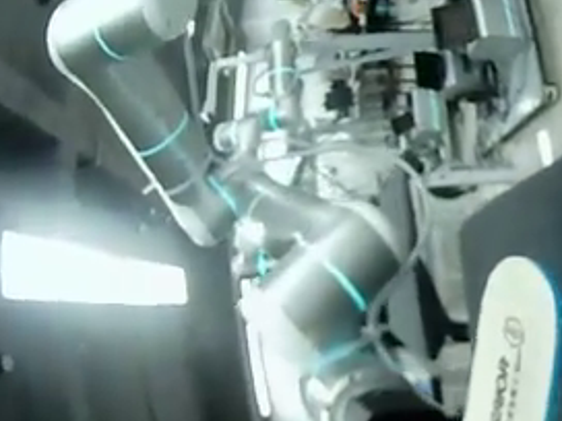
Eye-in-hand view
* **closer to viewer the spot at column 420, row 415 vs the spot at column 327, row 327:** the spot at column 420, row 415
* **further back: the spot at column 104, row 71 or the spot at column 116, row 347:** the spot at column 116, row 347
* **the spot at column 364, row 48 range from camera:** 208 centimetres
